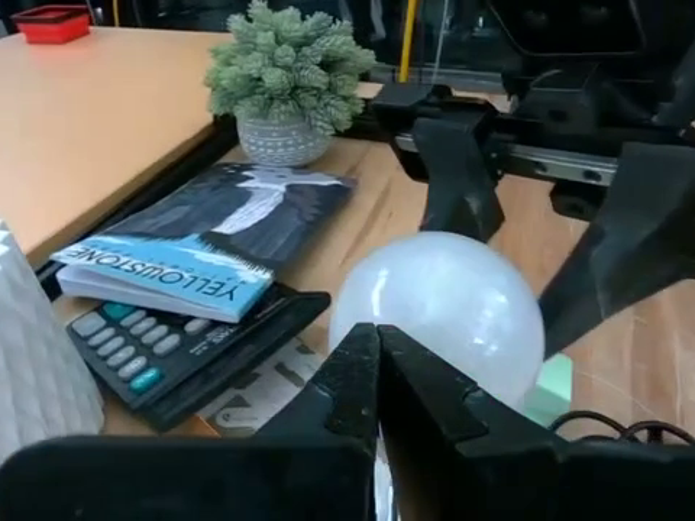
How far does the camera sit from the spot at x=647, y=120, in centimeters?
The depth is 16.5 cm.
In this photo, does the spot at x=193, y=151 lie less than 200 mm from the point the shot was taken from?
No
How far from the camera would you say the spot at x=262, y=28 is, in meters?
It's about 0.402 m away.
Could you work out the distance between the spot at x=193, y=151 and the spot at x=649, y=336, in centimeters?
Close to 42.1 cm.
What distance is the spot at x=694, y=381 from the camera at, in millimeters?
It's about 274 mm away.
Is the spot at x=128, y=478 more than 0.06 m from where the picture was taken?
No
